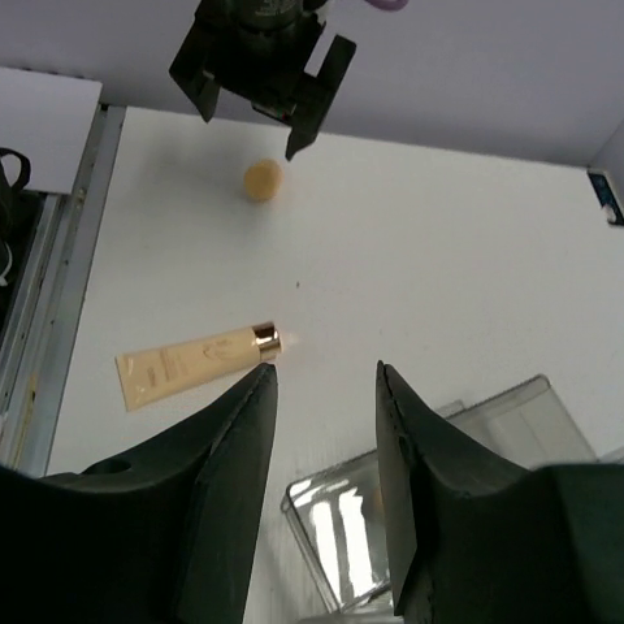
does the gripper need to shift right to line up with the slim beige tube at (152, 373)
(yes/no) no
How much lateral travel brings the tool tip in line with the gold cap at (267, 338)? left 7.0cm
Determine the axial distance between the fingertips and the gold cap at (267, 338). 20.5cm
